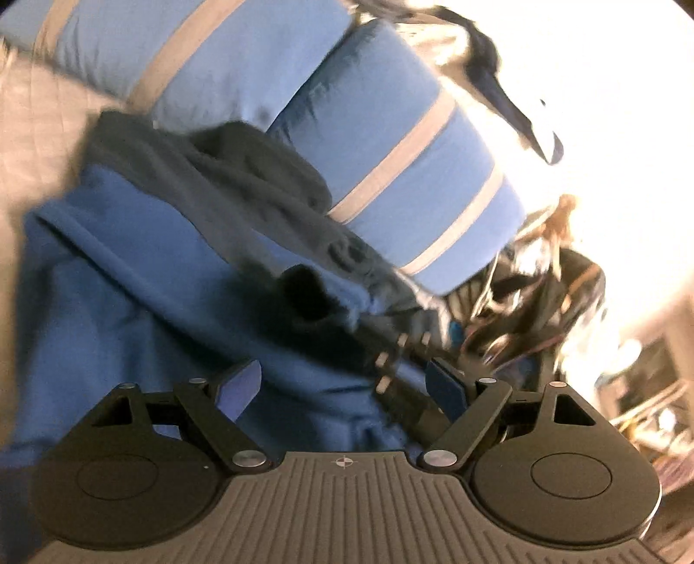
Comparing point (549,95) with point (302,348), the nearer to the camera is point (302,348).
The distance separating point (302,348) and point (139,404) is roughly 10.5 in.
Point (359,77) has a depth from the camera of 15.8 in.
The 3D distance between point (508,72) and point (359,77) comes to 13.3 in.
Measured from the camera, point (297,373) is 12.7 in away.
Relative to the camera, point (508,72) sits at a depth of 18.6 in.
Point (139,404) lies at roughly 2.9 in from the camera.
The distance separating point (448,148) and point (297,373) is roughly 18.0 in.
